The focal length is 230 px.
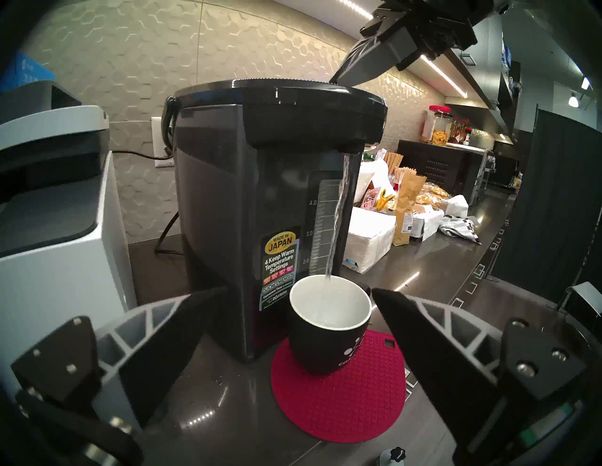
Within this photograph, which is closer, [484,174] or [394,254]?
[394,254]

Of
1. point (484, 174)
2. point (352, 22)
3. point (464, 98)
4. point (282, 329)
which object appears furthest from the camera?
point (464, 98)

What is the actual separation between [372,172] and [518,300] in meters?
0.563

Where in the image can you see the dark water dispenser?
[248, 202]

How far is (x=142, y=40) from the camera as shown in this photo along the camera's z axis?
1.307ft

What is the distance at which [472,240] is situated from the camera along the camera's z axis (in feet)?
2.451

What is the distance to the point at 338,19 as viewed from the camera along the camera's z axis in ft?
2.012

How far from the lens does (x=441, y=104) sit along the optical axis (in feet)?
4.627

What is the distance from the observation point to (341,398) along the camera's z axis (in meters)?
0.254

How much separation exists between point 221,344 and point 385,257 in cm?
45.7

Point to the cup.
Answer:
[326,338]

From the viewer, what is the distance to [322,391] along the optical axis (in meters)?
0.261

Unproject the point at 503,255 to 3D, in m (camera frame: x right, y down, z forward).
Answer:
(0.589, 0.067, 0.576)

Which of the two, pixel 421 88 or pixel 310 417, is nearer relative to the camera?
pixel 310 417

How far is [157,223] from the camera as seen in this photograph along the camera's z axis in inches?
22.58

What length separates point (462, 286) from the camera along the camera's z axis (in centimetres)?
50.4

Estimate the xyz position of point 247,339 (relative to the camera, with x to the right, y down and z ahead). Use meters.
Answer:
(-0.063, 0.132, 0.273)

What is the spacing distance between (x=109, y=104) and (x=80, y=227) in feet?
1.597

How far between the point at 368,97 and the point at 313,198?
116mm
